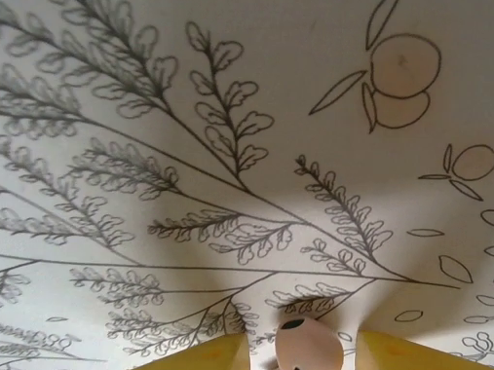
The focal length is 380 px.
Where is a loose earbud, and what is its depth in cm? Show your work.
Pixel: (307, 356)
Endpoints: (275, 351), (341, 369)
Size in pixels = √((341 - 275)² + (369 - 351)²) = 68 px
Physical size ≈ 1.5 cm
Distance from the camera = focal length · physical size / size in pixels = 380 · 1.5 / 68 = 8.4 cm
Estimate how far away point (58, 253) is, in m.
0.075
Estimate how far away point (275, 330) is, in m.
0.091
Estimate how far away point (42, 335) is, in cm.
9.4
